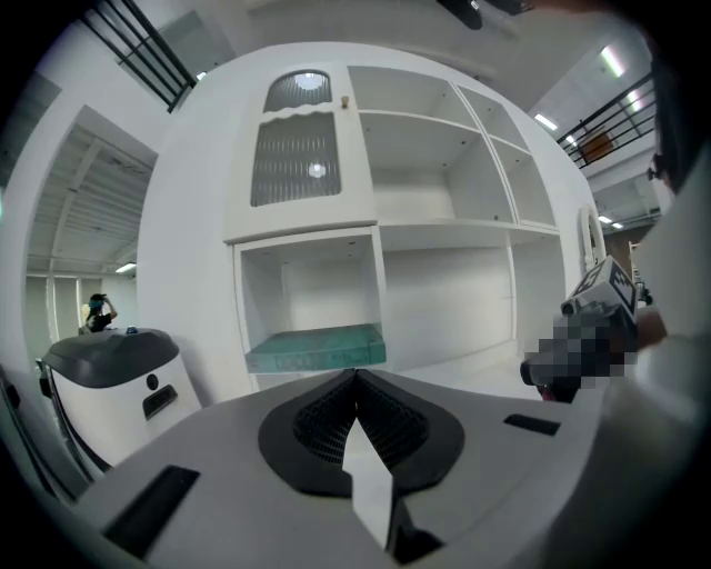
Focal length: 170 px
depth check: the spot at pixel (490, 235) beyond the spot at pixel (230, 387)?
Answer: nope
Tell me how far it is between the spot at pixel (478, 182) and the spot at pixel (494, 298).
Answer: 477 mm
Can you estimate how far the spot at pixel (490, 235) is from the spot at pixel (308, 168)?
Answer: 513 mm
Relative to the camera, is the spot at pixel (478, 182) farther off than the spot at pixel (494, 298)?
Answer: nope
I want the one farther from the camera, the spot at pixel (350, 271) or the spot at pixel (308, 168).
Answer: the spot at pixel (350, 271)
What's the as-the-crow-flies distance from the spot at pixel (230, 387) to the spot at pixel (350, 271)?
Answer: 717 mm
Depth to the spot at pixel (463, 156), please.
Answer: 439 mm
